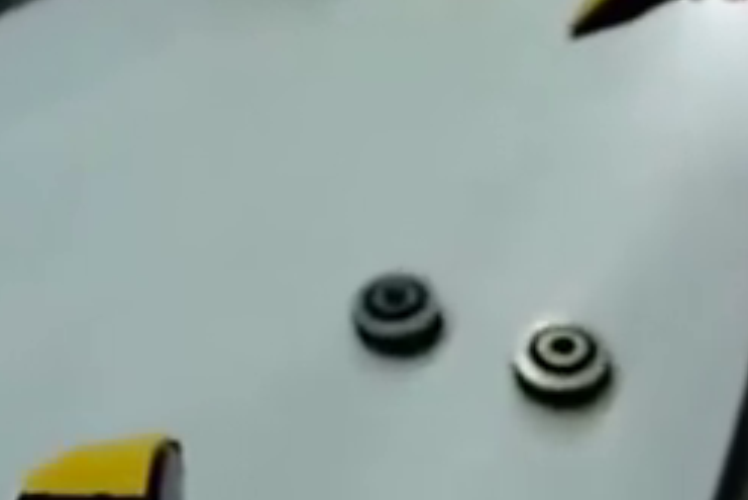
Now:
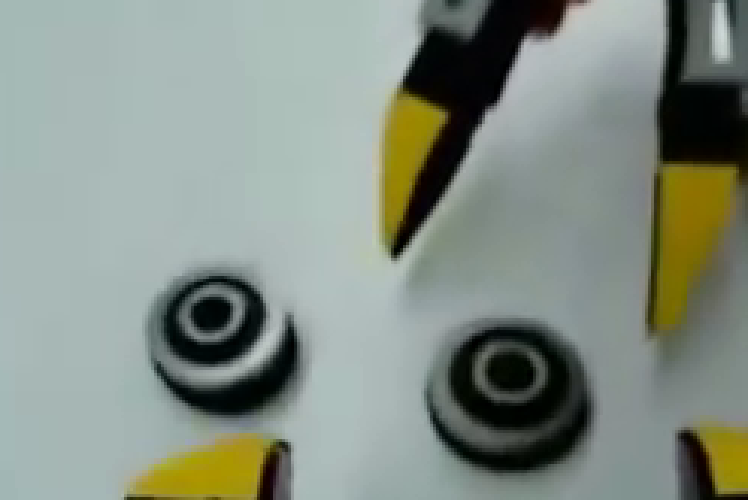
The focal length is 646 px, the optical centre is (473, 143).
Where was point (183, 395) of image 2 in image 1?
[370, 341]
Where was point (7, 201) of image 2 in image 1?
[261, 225]
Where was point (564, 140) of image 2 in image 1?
[650, 223]
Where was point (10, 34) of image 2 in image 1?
[261, 115]
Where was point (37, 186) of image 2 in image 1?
[284, 219]
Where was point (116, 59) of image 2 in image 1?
[345, 142]
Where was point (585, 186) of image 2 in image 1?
[656, 253]
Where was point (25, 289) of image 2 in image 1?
[271, 277]
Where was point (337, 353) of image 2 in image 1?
[469, 332]
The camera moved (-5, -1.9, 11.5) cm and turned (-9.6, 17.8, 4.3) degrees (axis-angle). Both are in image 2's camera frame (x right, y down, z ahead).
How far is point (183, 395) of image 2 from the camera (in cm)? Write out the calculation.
In image 1: (370, 341)
Lens distortion: too large to triangulate
Depth ~ 15.6 cm
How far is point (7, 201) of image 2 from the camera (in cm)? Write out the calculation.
In image 1: (261, 225)
Lens distortion: too large to triangulate
Depth ~ 21.0 cm
